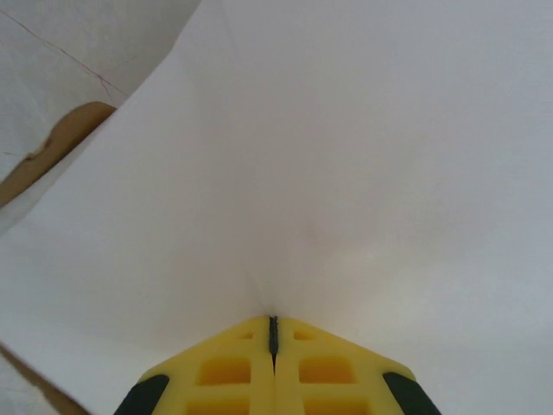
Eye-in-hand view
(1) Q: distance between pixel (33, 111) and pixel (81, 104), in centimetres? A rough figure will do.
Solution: About 2 cm
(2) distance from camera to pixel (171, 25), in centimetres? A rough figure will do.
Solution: About 14 cm
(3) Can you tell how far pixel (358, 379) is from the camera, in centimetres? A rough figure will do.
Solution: About 6 cm
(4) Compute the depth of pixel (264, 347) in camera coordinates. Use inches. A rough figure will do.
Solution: About 3 in
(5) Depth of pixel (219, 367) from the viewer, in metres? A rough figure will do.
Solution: About 0.07 m
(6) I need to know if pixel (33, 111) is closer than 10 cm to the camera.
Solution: No
